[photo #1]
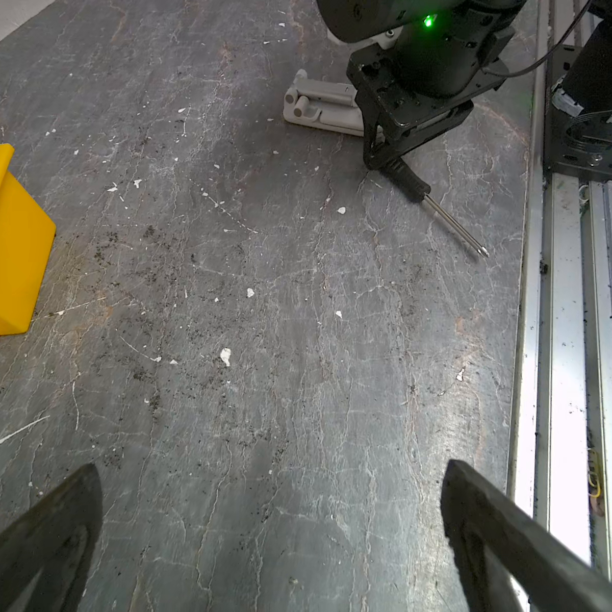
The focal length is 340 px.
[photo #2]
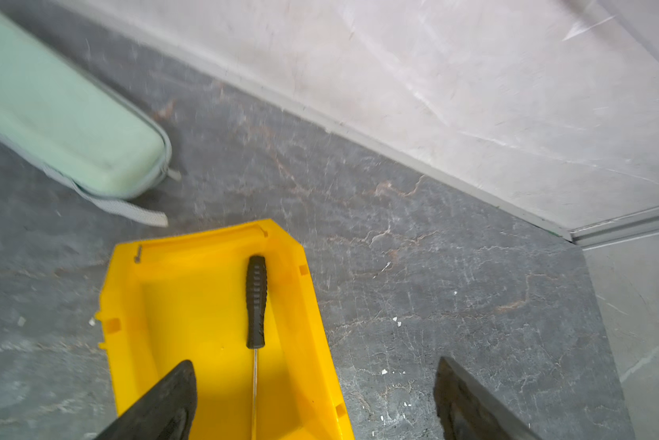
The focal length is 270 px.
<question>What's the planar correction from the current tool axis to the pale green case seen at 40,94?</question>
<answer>0.203 m to the left, then 0.081 m up</answer>
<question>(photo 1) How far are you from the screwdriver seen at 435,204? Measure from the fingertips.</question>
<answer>~0.281 m</answer>
